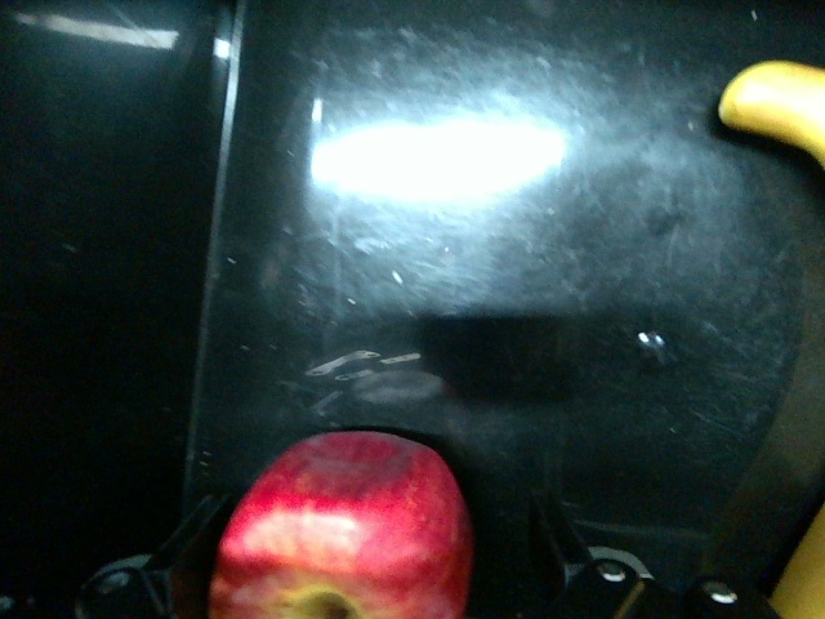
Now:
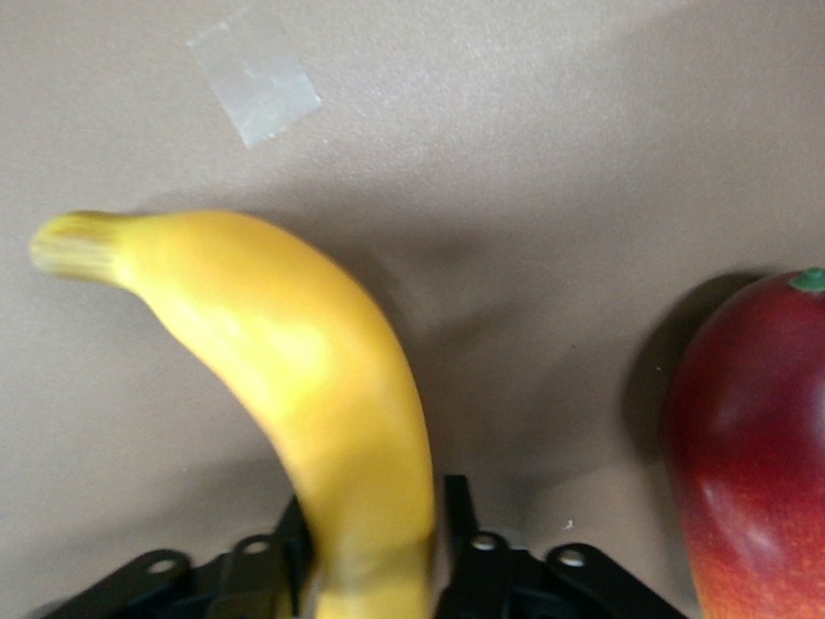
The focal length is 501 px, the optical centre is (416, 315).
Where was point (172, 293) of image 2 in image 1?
out of view
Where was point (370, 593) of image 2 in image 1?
out of view
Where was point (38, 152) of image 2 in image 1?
out of view
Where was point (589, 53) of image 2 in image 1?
out of view
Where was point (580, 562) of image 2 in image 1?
on the gripper
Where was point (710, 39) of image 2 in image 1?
out of view
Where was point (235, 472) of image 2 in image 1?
out of view
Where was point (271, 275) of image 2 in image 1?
out of view
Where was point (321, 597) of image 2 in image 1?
out of view
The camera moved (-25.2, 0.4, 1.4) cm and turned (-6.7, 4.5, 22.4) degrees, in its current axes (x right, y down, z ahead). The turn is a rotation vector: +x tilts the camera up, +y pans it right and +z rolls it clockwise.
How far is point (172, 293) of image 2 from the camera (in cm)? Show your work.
In image 1: out of view, so can't triangulate
Depth by eye ≈ 11.2 cm
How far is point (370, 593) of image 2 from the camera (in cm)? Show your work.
In image 1: out of view, so can't triangulate
Depth by eye ≈ 13.2 cm
